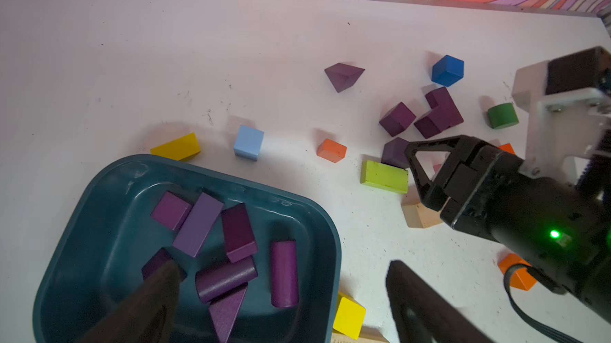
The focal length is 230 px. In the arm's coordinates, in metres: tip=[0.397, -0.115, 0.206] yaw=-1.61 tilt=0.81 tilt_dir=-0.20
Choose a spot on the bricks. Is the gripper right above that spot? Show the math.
Bricks: pixel (239, 231)
Going straight down, the gripper lands at: (258, 247)
Offset right in the image ~ -0.021 m
Offset up in the image ~ 0.015 m
Image right, in the arm's axes = (cos(yaw), sin(yaw)) = (cos(-1.61), sin(-1.61)) = (-0.039, -0.999)
Image up, in the arm's axes = (-sin(yaw), cos(yaw)) = (0.999, -0.039)
Move = offset right * image right + offset up * image up = -0.021 * (-0.039, -0.999) + 0.015 * (0.999, -0.039) = (0.016, 0.020) m
New position = tip + move = (0.397, -0.115) + (0.016, 0.020) = (0.413, -0.095) m
Distance to move = sqrt(0.016**2 + 0.020**2) = 0.026 m
Lined up (within 0.02 m)? 0.026 >= 0.02, so no
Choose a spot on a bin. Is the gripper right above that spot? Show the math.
Bin: pixel (112, 245)
Going straight down, the gripper lands at: (258, 247)
Offset right in the image ~ -0.153 m
Offset up in the image ~ 0.002 m
Image right, in the arm's axes = (cos(yaw), sin(yaw)) = (cos(-1.61), sin(-1.61)) = (-0.039, -0.999)
Image up, in the arm's axes = (-sin(yaw), cos(yaw)) = (0.999, -0.039)
Move = offset right * image right + offset up * image up = -0.153 * (-0.039, -0.999) + 0.002 * (0.999, -0.039) = (0.008, 0.153) m
New position = tip + move = (0.397, -0.115) + (0.008, 0.153) = (0.405, 0.038) m
Distance to move = sqrt(0.008**2 + 0.153**2) = 0.153 m
Lined up (within 0.02 m)? 0.153 >= 0.02, so no
